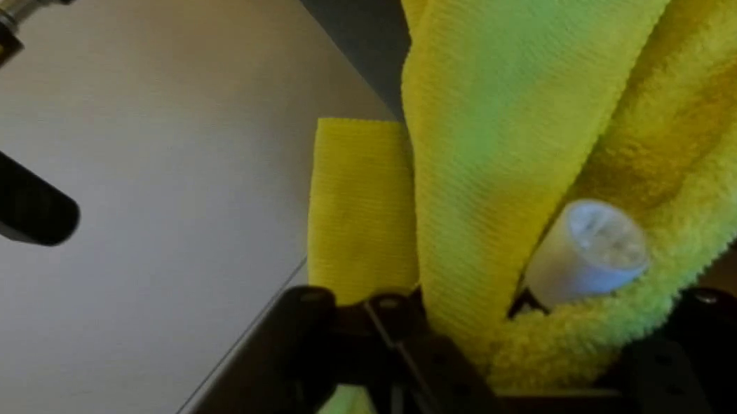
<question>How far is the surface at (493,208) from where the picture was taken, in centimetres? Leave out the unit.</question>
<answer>12.4</answer>
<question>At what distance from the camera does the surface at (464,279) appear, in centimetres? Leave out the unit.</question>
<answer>12.6</answer>
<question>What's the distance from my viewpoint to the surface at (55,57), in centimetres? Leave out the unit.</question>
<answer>81.3</answer>
